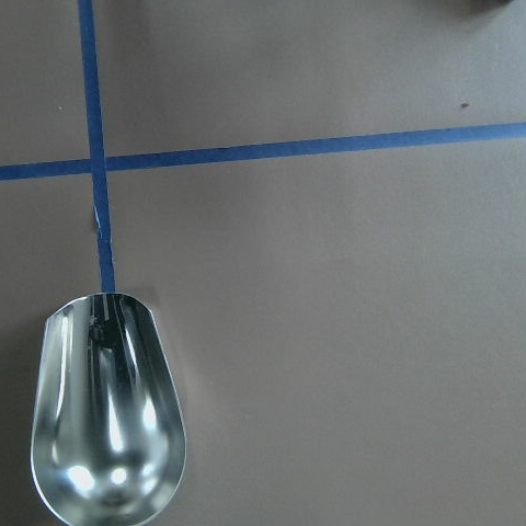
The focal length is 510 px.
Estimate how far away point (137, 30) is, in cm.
35.3
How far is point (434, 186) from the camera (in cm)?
35.7
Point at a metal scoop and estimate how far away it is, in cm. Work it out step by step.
Location: (109, 433)
Edges: (35, 409), (179, 409)
Size in the image = 179 − 35 = 144 px
Actual size ≈ 9.3 cm
Depth = focal length × actual size ÷ size in the image = 510 × 9.3 ÷ 144 = 32.9 cm
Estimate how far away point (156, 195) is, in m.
0.355
